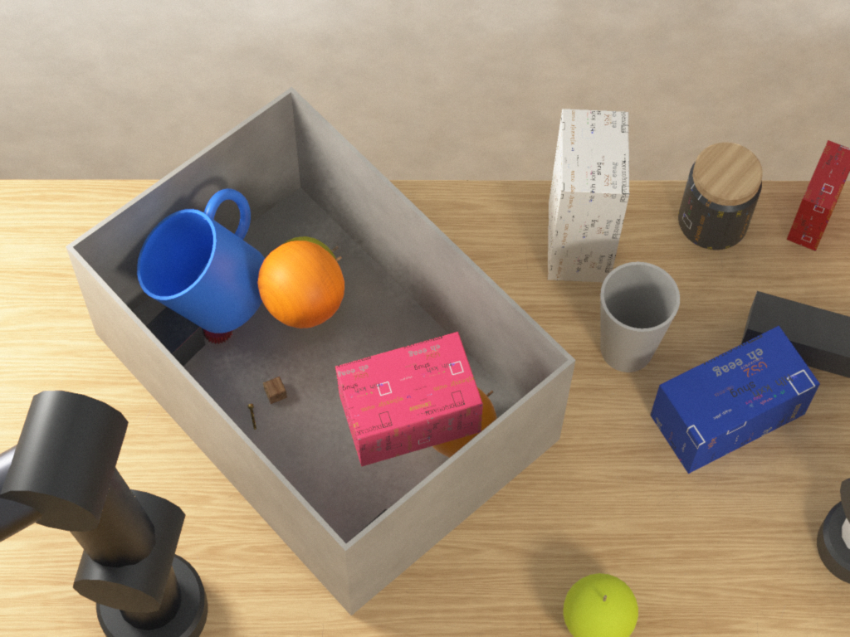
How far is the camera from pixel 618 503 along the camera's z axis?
1.595m

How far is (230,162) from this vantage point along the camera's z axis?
1.611 meters

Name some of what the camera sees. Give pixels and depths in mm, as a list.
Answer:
- cup [636, 308]: 1648 mm
- mug [188, 256]: 1630 mm

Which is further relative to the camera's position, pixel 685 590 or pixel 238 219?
pixel 238 219

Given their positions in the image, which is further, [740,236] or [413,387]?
[740,236]

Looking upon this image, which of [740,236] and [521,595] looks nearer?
[521,595]

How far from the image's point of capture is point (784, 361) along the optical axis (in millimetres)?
1587

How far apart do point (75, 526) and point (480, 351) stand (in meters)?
0.507

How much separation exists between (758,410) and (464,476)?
0.938ft

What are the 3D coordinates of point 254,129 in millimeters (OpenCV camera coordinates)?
(-159, -176, 1600)

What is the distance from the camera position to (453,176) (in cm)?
238.6

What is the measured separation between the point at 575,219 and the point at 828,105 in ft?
2.528

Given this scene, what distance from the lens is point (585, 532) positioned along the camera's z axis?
1.581 meters

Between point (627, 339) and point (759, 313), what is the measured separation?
15.1 cm

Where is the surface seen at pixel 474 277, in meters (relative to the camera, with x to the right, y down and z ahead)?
(0.044, -0.037, 1.526)

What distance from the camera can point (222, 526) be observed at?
5.183 ft

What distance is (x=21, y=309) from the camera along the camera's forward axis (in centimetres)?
168.1

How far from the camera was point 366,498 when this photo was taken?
159.1 cm
